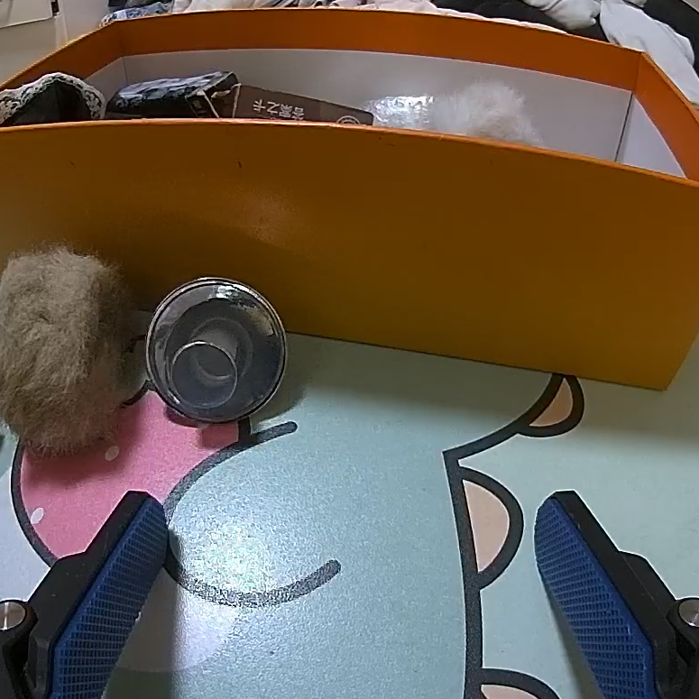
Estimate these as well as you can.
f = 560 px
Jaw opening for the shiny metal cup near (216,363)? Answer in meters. 0.034 meters.
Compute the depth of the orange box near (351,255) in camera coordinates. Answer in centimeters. 13.2 centimeters.
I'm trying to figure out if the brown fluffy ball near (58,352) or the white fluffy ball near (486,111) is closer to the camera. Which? The brown fluffy ball.
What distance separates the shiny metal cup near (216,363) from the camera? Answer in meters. 0.127 meters.
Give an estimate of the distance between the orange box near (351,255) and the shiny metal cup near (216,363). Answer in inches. 1.6 inches.
